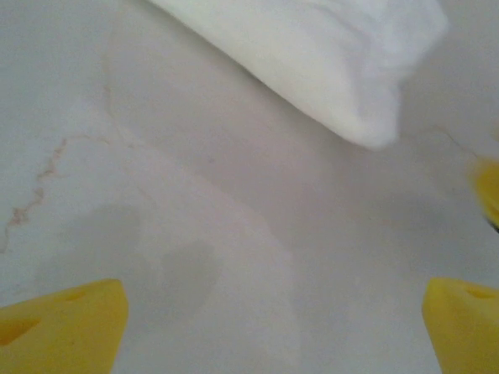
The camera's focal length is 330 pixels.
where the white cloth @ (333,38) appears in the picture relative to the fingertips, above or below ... above
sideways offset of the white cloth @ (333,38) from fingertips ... 0.032 m to the right
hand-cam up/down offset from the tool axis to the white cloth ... 0.060 m up
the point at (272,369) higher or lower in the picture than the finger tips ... lower
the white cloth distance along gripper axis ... 0.120 m
